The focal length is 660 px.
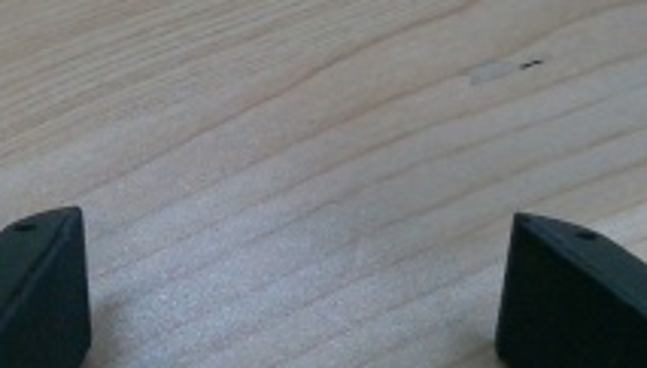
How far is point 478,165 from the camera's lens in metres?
0.129

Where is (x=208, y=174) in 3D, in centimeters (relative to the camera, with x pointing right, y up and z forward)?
(-2.1, 0.2, 12.0)

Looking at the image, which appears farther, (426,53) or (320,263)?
(426,53)

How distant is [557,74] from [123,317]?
100mm

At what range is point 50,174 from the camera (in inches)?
4.54

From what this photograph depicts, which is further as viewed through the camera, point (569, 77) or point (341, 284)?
point (569, 77)

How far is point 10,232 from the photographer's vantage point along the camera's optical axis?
0.080 meters

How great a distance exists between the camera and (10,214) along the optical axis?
4.33 inches

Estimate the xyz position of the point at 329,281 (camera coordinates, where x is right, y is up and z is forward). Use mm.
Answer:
(1, -17, 112)

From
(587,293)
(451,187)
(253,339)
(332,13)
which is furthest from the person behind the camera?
(332,13)

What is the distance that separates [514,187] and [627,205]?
2.0 cm

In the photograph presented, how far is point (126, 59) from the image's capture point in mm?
132

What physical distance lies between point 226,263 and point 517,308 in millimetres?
47

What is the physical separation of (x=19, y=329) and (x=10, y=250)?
0.045ft

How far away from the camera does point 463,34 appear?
0.483 feet

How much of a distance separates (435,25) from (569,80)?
0.029 meters

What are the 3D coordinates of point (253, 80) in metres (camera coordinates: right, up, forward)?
(-0.014, 0.021, 0.133)

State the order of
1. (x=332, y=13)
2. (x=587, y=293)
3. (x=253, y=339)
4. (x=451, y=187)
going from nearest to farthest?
1. (x=587, y=293)
2. (x=253, y=339)
3. (x=451, y=187)
4. (x=332, y=13)

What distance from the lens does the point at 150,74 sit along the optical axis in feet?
0.428

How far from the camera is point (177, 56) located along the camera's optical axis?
5.28 inches

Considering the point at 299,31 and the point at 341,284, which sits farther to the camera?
the point at 299,31

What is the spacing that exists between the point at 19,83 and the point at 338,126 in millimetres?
64

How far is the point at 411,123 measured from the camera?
0.132 m
